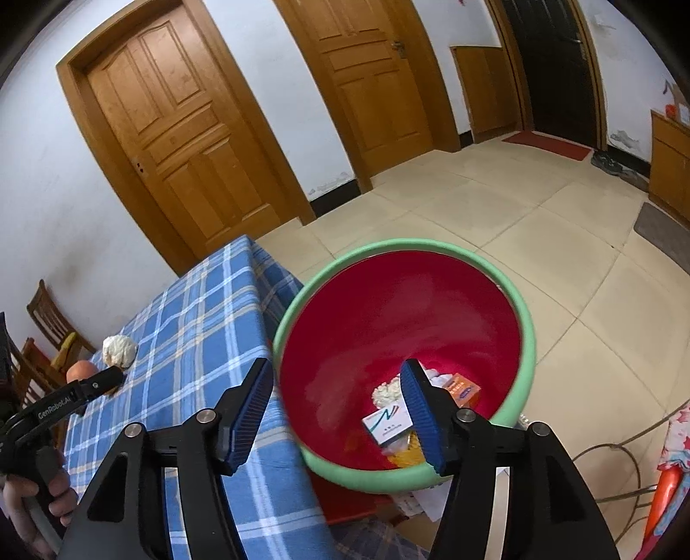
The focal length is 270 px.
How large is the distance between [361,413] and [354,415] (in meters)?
0.019

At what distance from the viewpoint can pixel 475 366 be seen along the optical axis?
1.122ft

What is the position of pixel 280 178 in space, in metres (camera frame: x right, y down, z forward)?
(-0.349, -0.695, 1.465)

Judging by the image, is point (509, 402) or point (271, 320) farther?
point (271, 320)

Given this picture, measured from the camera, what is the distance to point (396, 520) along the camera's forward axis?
0.268 m

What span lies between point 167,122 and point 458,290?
1828mm

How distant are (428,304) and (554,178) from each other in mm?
1616

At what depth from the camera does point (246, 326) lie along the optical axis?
0.852 ft

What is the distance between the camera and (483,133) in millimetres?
1739

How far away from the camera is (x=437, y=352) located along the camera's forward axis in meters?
0.397

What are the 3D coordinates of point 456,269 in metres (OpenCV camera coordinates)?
(0.121, -0.026, 0.255)

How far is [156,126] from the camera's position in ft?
3.672

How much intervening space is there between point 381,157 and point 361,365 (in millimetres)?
1855

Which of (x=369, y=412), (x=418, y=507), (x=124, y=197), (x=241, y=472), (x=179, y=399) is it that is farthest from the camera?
(x=124, y=197)

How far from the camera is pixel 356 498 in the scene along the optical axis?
0.258m

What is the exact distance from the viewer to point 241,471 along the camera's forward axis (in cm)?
15.2

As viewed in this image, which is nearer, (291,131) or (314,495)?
(314,495)
